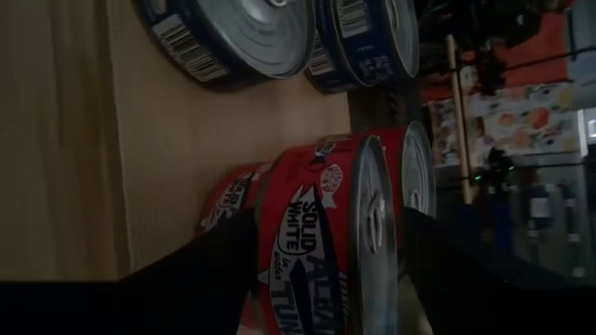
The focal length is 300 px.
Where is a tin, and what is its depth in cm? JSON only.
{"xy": [237, 42], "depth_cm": 11.9}
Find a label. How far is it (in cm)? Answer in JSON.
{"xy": [191, 54], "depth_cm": 12.2}
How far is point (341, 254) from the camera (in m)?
0.094
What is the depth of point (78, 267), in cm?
10.1
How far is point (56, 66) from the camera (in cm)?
10.1
